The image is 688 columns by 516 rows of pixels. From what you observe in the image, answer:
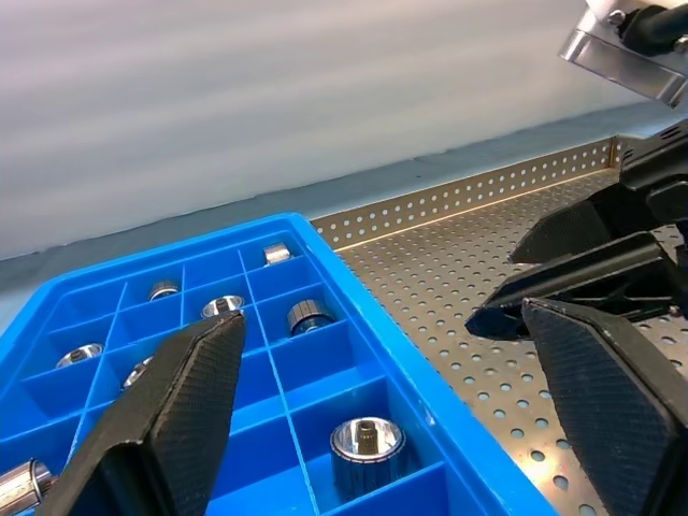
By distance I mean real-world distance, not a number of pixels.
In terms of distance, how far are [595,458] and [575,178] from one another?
54.4 cm

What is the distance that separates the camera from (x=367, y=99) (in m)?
0.621

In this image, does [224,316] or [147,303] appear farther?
[147,303]

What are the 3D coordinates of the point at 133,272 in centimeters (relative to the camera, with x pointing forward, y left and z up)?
(35.1, 17.6, -1.1)

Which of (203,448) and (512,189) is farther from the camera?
(512,189)

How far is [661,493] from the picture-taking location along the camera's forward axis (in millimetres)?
62

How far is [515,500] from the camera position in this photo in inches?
5.17

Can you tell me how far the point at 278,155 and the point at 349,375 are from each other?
1.424 feet

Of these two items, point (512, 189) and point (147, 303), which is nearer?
point (147, 303)

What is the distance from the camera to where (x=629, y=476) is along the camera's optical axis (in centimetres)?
6.7

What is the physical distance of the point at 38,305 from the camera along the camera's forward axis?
30.0 cm

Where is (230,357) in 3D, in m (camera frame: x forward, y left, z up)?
(0.093, 0.025, -0.022)

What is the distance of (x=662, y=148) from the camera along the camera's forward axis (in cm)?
15.1

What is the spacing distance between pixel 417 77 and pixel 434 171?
144 millimetres

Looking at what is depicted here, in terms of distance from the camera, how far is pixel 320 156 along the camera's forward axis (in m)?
0.639

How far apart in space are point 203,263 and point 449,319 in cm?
20.9

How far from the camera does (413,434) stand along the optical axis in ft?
0.625

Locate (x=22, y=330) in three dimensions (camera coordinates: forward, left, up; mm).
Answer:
(271, 210, -47)

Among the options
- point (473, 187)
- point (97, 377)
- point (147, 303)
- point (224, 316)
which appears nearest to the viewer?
point (224, 316)

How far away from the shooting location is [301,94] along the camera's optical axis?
1.935 feet

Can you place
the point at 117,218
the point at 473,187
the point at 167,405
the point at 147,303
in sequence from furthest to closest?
the point at 117,218, the point at 473,187, the point at 147,303, the point at 167,405

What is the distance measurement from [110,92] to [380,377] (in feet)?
1.699

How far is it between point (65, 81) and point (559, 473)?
628 millimetres
